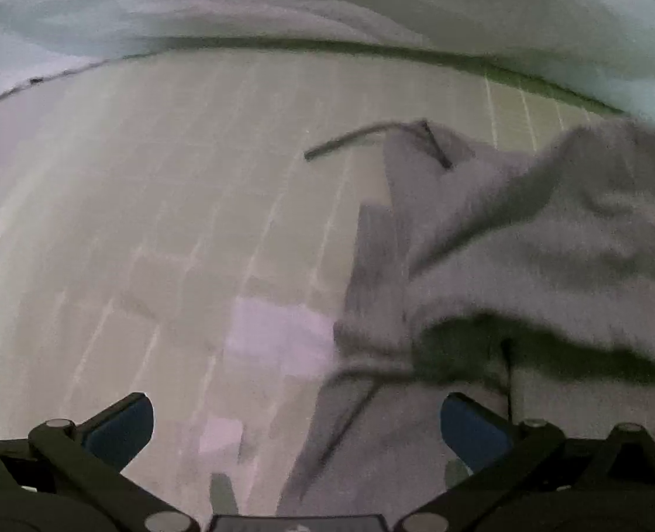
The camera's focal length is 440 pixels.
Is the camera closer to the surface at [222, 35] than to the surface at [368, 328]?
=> No
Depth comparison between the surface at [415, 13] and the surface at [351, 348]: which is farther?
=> The surface at [415, 13]
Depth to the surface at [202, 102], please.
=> 31.8 cm
